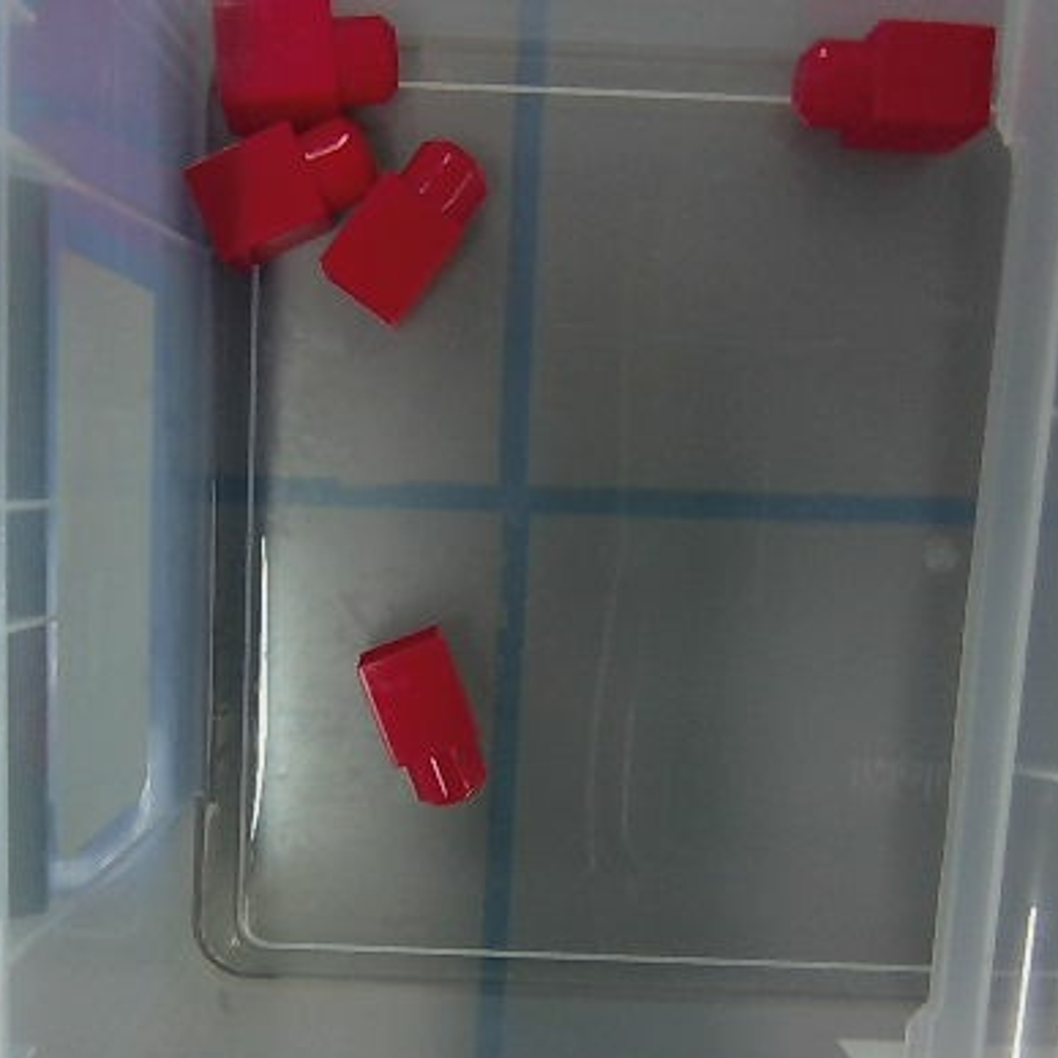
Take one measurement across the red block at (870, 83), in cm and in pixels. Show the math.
Real size: about 5.9 cm
Edge pixels: (794, 79), (990, 91)
Apparent size = sqrt((990 - 794)^2 + (91 - 79)^2) = 196 px
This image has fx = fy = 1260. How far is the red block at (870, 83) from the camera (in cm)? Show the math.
Distance = focal length * real size / apparent size = 1260 * 5.9 / 196 = 37.9 cm
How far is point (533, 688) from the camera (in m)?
0.454
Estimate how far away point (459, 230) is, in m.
0.398
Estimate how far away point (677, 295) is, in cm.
43.3
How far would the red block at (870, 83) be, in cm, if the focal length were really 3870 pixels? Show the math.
Distance = focal length * real size / apparent size = 3870 * 5.9 / 196 = 116.5 cm
